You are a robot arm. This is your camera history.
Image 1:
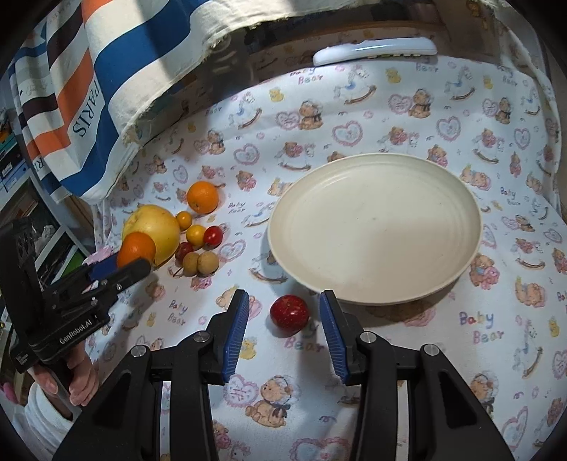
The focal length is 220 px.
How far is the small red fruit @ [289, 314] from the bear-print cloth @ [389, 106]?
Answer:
Somewhere around 23.3 centimeters.
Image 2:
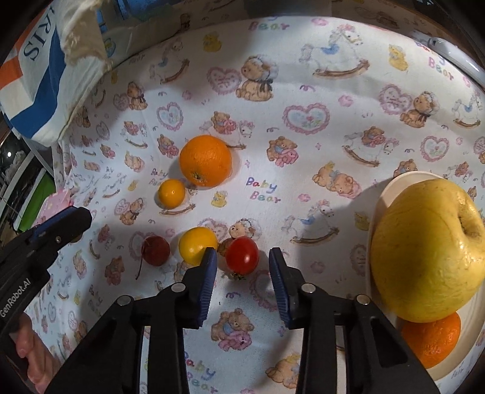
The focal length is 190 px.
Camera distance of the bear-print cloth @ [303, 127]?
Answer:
Roughly 13.7 centimeters.
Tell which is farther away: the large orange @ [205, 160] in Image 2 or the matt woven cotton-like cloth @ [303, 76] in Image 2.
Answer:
The large orange is deeper.
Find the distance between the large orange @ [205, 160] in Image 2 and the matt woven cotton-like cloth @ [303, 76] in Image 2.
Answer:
10.4 centimeters or so.
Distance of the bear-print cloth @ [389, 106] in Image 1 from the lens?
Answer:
Depth: 18.8 centimeters.
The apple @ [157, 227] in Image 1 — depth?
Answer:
Roughly 23.7 centimeters.
